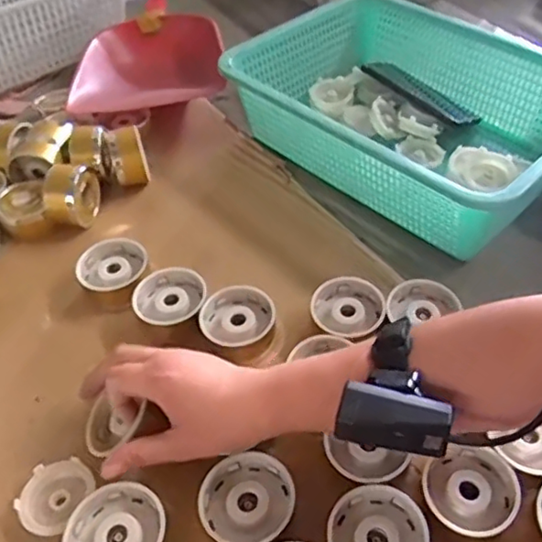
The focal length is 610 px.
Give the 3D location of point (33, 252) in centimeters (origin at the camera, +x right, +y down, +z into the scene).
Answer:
(-25.1, -2.1, 66.4)

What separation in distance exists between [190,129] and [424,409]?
513 millimetres

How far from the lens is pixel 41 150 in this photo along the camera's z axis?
0.695m

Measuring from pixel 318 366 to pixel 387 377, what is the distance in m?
0.060

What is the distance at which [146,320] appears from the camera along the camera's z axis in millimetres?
572

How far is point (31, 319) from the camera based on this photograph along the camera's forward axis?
606 mm

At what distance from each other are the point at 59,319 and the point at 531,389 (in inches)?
16.87

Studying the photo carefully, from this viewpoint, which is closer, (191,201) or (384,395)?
(384,395)

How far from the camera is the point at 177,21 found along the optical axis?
33.81 inches

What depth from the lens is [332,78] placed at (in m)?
0.773

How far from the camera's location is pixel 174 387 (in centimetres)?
44.5

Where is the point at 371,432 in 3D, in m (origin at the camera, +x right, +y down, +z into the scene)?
(0.062, 0.099, 0.379)

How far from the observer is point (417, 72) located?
76.6 centimetres

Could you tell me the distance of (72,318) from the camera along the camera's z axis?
598mm

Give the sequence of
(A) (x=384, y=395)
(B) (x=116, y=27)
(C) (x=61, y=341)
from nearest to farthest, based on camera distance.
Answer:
(A) (x=384, y=395), (C) (x=61, y=341), (B) (x=116, y=27)

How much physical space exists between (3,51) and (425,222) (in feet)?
2.005

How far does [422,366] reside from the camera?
40.8 centimetres

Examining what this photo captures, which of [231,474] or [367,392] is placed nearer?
[367,392]

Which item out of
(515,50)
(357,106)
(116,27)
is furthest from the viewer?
(116,27)

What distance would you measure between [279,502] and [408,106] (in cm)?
49.3

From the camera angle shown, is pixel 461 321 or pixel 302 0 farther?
pixel 302 0

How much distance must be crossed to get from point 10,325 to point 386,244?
1.261 feet

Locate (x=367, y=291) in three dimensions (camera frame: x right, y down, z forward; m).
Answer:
(0.091, 0.019, 0.573)
